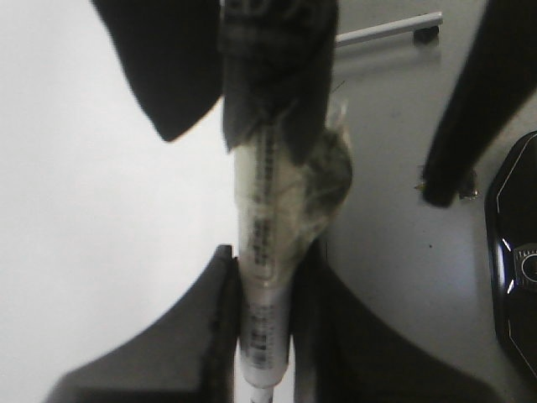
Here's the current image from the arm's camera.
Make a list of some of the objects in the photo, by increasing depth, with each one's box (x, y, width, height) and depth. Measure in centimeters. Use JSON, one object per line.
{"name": "black plastic case", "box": [485, 132, 52, 251], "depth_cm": 81.6}
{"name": "metal rod", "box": [336, 11, 107, 36], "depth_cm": 93.2}

